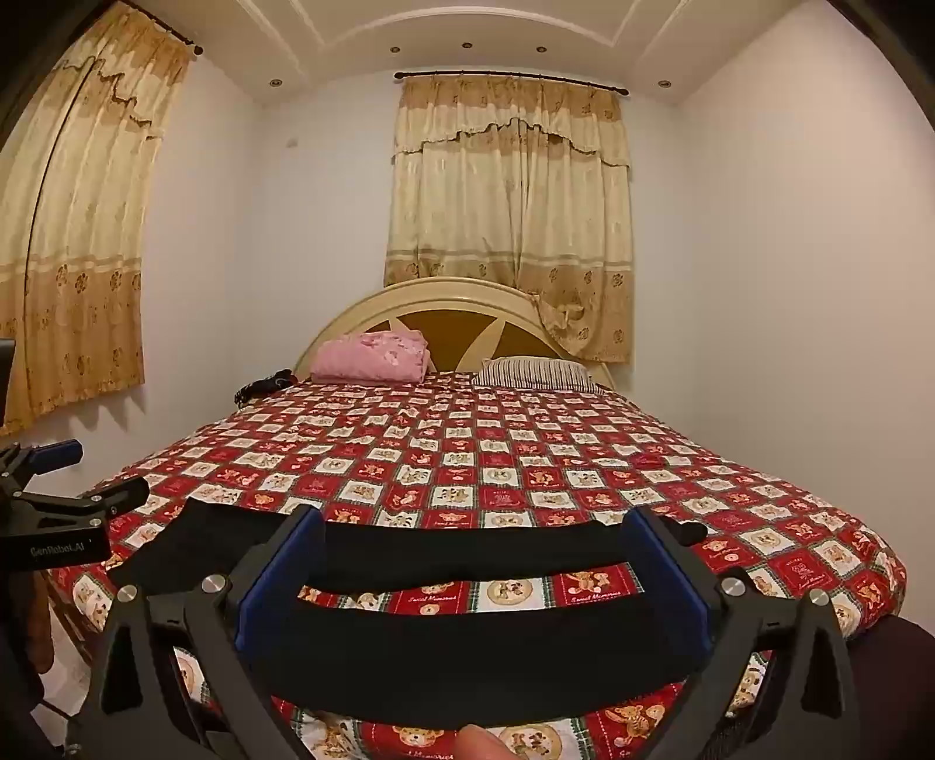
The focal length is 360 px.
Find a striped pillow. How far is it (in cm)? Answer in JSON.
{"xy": [537, 373], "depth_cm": 175.8}
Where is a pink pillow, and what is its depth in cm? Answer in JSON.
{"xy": [378, 357], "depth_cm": 168.9}
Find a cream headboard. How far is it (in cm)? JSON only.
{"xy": [468, 323], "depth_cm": 200.7}
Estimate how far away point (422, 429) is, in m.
1.045
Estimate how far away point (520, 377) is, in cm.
174.1
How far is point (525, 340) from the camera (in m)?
2.013
